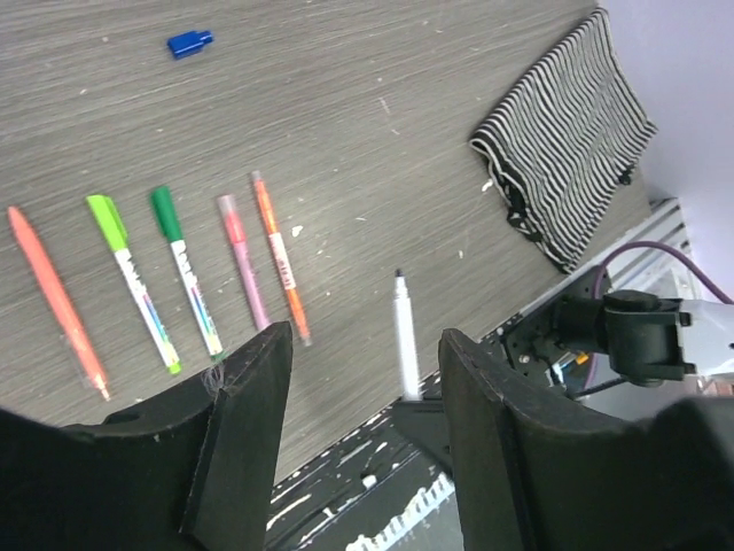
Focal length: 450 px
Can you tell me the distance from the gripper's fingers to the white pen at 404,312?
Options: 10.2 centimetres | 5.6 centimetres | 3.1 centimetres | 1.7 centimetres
10.2 centimetres

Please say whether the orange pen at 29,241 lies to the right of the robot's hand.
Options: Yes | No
No

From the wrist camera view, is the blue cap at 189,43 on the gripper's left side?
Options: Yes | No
Yes

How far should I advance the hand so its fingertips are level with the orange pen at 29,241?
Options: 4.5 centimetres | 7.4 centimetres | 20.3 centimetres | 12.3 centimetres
12.3 centimetres

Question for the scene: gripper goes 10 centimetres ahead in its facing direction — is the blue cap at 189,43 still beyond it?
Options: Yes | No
Yes

